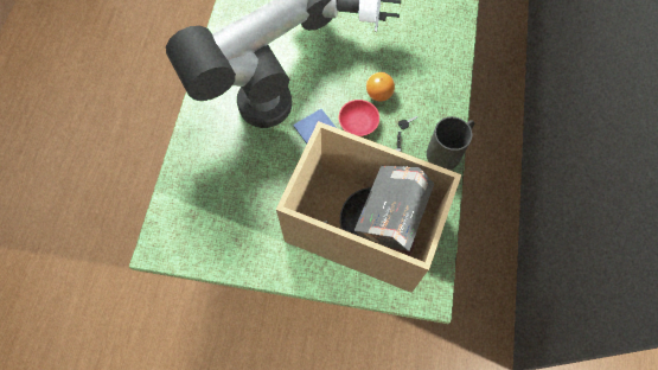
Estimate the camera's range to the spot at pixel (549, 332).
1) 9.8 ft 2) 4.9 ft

2

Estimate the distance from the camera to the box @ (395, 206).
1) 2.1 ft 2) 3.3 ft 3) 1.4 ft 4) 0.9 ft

2

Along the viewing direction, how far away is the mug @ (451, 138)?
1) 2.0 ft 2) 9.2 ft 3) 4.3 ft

3

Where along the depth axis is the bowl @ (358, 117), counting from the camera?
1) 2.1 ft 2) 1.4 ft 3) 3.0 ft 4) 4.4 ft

4

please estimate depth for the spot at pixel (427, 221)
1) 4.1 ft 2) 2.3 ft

1

